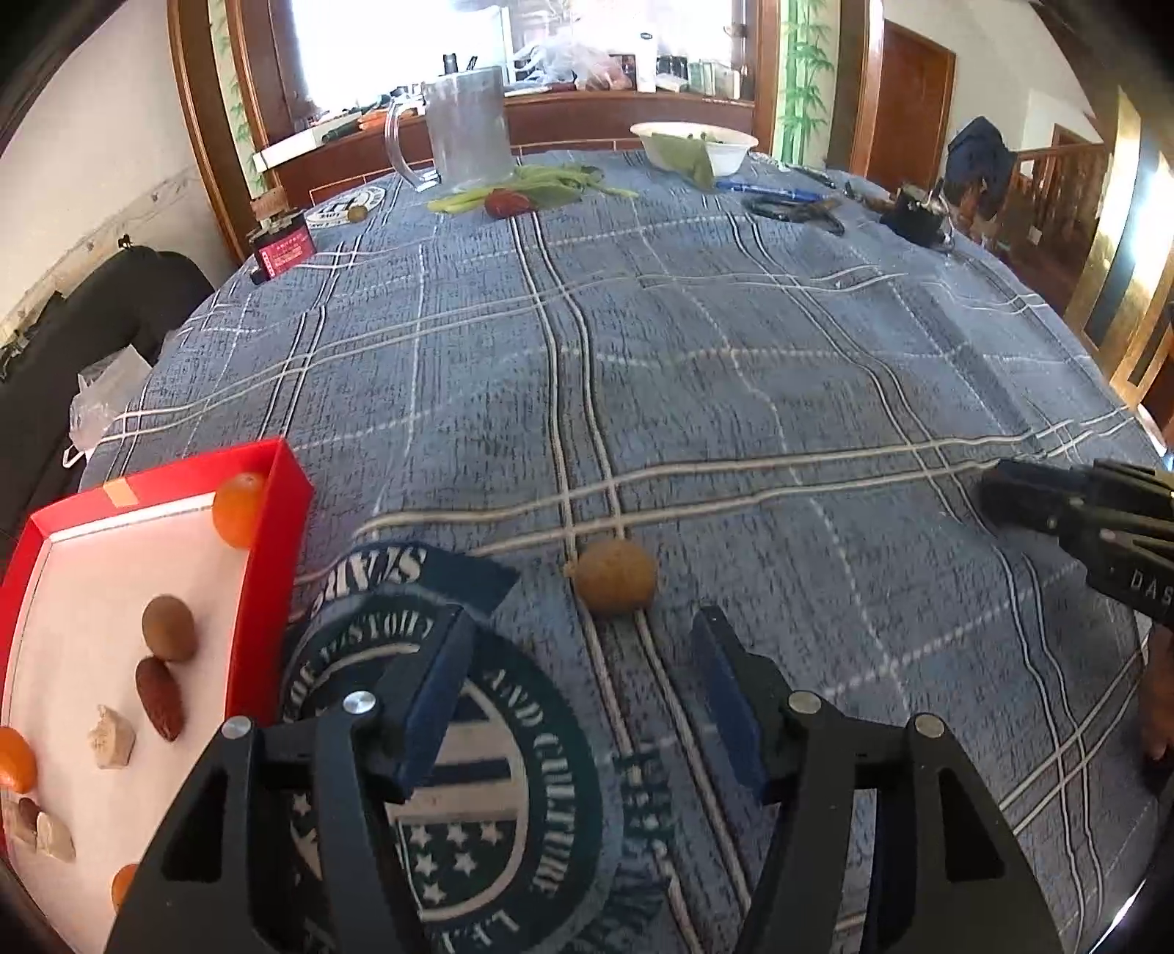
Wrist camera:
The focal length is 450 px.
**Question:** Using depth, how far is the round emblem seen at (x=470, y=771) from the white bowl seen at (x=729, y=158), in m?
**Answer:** 0.546

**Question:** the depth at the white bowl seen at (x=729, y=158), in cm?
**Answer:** 36.9

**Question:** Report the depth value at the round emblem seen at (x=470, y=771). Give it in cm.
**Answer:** 10.0

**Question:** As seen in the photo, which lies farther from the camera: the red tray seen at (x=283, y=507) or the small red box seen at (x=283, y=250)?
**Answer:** small red box

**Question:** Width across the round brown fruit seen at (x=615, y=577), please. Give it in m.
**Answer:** 0.024

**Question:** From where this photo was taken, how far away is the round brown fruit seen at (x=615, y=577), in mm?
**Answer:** 119

